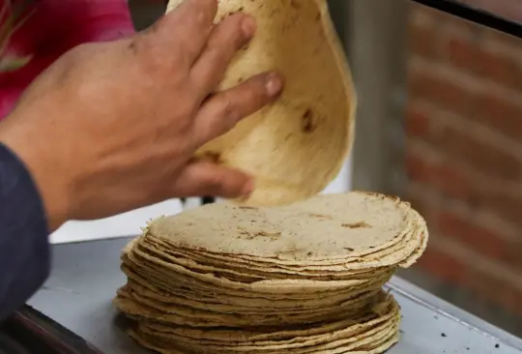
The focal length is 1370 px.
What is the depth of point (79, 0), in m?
0.686
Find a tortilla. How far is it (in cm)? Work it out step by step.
Location: (299, 230)
Edges: (144, 232), (424, 226)
Size in pixels = sqrt((424 - 144)^2 + (232 - 226)^2) = 280 px
Real size: about 14.5 cm
Depth = focal length * real size / size in pixels = 1370 * 14.5 / 280 = 70.9 cm
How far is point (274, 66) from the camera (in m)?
0.618
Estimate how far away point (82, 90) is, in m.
0.538
